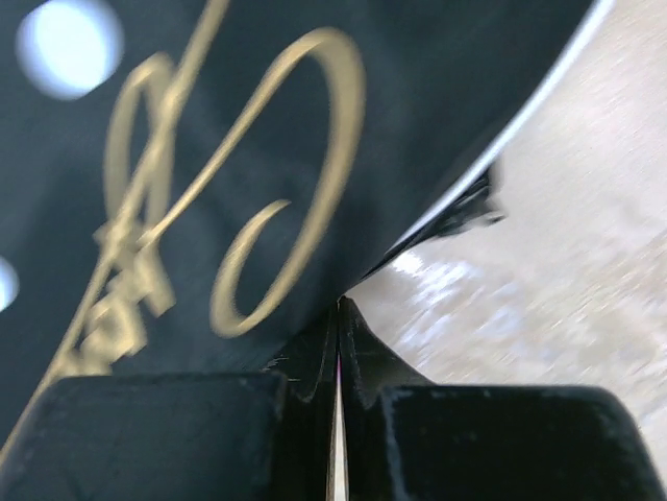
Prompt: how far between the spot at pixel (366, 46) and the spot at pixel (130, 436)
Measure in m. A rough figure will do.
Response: 0.11 m

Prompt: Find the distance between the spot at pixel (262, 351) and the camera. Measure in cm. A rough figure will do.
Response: 14 cm

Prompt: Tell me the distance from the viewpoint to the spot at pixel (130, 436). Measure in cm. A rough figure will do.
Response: 3 cm

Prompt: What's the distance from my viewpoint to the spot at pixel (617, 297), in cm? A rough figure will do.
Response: 16 cm

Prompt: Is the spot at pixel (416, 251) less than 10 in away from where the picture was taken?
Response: yes

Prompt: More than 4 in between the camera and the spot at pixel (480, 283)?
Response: yes

